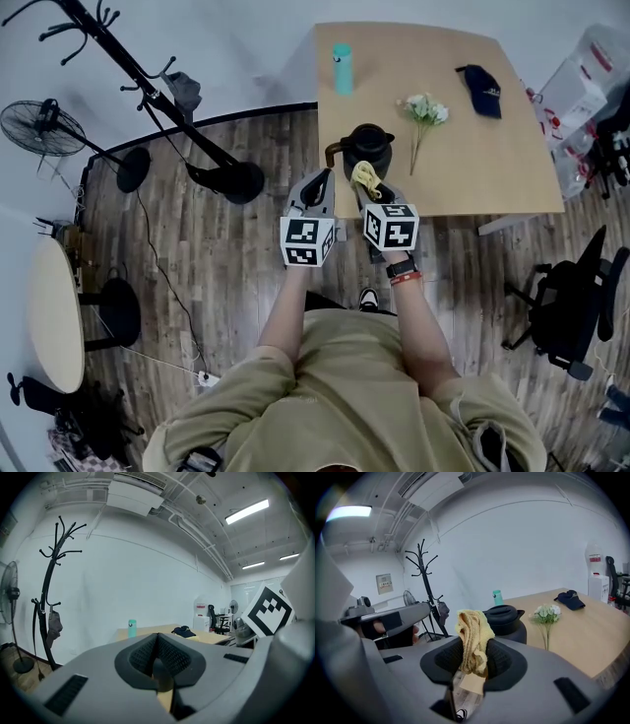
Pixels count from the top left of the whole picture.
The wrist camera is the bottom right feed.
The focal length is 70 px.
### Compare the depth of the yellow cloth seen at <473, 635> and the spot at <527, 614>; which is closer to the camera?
Looking at the yellow cloth seen at <473, 635> and the spot at <527, 614>, the camera sits closer to the yellow cloth seen at <473, 635>.

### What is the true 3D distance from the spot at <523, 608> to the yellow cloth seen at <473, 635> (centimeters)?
The yellow cloth seen at <473, 635> lies at a distance from the spot at <523, 608> of about 69.2 cm.

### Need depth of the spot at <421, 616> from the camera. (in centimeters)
The spot at <421, 616> is at a depth of 10.5 cm.

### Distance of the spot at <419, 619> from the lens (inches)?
The estimated depth of the spot at <419, 619> from the camera is 4.0 in.

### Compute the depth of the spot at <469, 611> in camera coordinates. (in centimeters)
In camera coordinates, the spot at <469, 611> has a depth of 10.4 cm.

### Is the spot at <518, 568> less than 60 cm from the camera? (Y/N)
N

